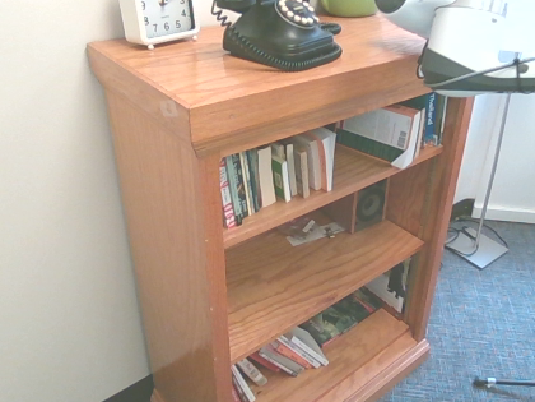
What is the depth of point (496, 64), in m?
0.670
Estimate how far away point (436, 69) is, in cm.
68.9
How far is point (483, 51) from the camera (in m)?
0.672
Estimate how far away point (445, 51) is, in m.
0.683
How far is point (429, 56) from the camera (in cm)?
70.3
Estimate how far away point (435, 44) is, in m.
0.698
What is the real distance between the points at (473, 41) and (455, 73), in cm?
4.6
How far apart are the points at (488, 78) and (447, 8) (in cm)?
10.9
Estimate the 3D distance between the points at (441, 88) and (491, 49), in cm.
8.0
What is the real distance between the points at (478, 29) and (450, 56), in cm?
4.8
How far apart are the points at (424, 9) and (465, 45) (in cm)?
8.1
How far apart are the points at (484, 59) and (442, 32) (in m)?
0.066
